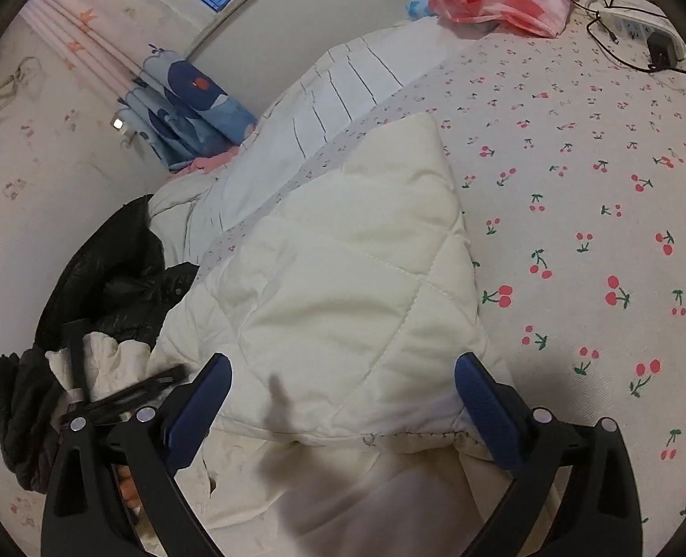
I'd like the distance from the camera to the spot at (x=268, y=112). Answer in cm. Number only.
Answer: 71.8
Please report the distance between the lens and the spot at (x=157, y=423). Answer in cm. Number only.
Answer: 6.2
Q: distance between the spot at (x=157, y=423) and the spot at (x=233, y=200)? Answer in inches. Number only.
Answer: 22.8
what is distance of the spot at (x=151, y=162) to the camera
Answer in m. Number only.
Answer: 0.897
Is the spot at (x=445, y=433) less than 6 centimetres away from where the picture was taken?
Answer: no
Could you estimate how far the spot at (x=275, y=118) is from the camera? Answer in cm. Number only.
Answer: 65.4
